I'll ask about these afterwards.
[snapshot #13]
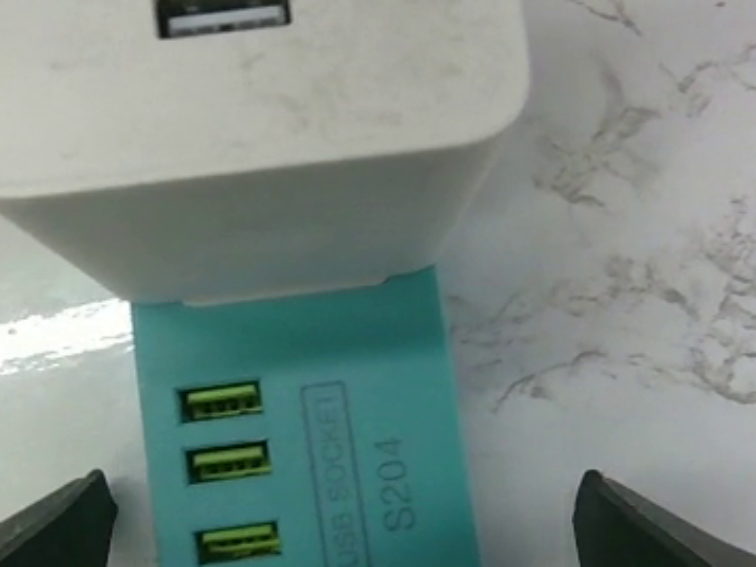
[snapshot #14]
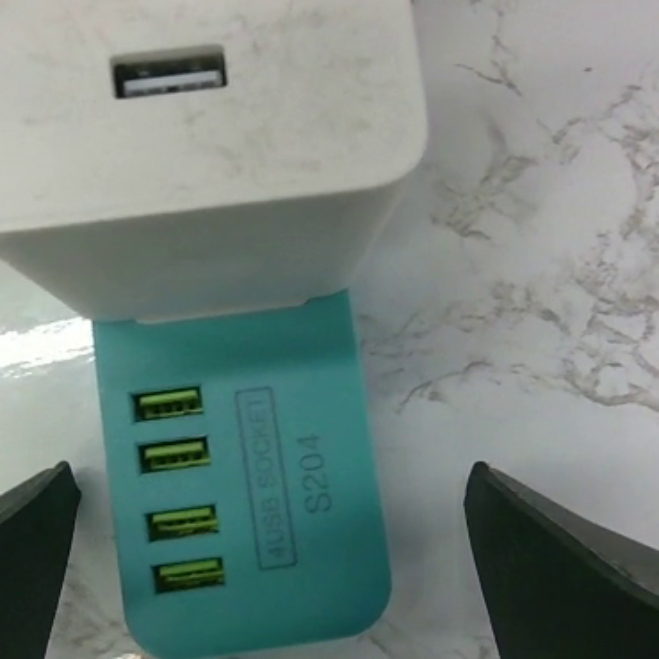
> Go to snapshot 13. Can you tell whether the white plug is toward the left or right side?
left
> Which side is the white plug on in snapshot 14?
left
